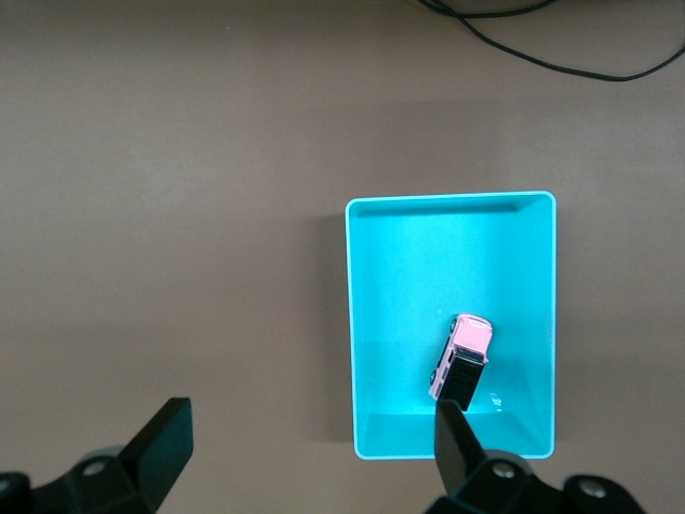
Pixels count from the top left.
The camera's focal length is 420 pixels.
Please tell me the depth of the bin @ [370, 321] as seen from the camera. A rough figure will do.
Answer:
It's about 56 cm away.
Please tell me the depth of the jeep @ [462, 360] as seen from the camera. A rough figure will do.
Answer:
It's about 51 cm away.
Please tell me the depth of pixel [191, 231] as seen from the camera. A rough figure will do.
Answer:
It's about 57 cm away.
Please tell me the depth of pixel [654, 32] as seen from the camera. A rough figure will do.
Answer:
It's about 51 cm away.
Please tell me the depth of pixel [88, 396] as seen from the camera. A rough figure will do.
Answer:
It's about 59 cm away.
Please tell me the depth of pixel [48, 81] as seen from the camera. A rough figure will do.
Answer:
It's about 56 cm away.
